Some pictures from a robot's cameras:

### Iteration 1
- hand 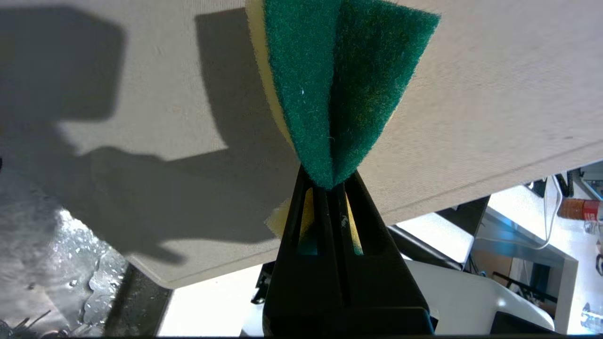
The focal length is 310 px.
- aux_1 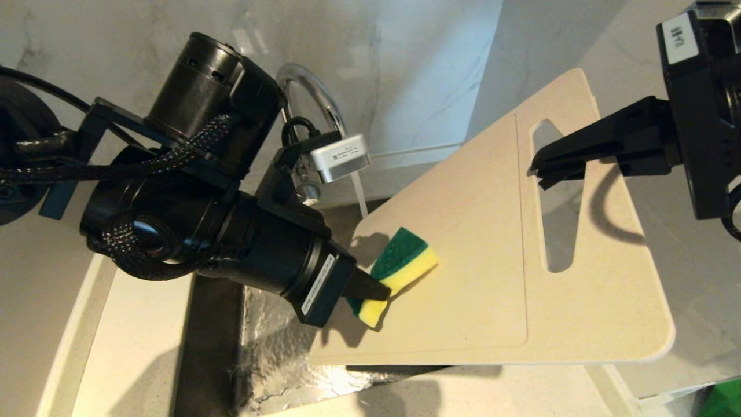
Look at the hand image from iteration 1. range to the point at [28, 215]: 45.0 centimetres
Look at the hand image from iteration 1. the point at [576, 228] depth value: 101.4 centimetres

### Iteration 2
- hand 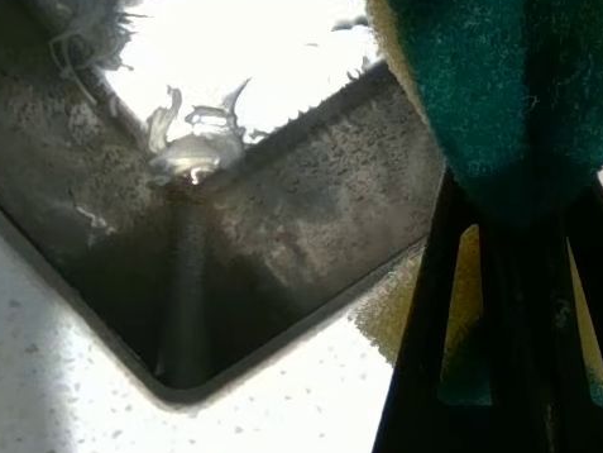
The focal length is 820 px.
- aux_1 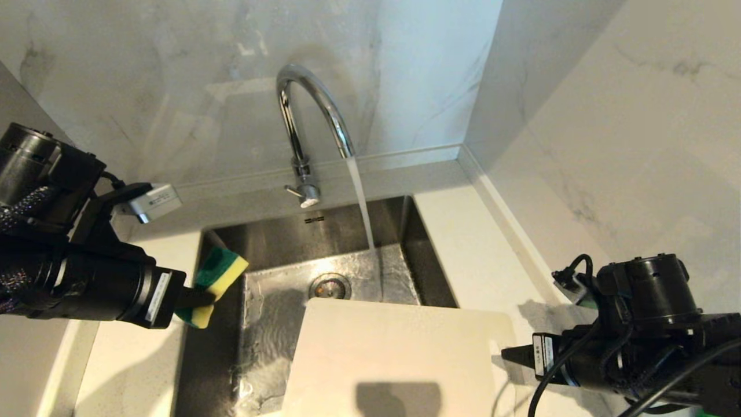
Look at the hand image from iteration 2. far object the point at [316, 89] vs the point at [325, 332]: the point at [316, 89]
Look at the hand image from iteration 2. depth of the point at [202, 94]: 52.5 centimetres
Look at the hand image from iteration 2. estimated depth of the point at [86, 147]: 46.9 centimetres
